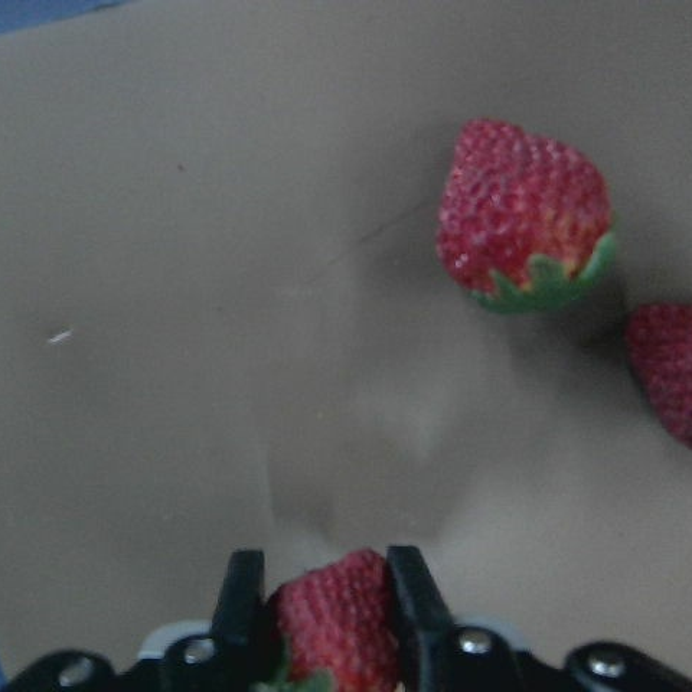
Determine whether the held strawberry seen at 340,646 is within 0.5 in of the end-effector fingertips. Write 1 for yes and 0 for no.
0
